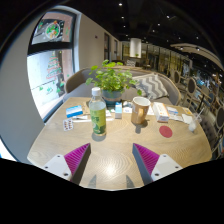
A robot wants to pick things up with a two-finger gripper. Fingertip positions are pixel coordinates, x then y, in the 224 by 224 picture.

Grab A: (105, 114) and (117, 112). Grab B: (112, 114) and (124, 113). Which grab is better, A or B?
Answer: B

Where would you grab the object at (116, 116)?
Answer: [[112, 112], [124, 112]]

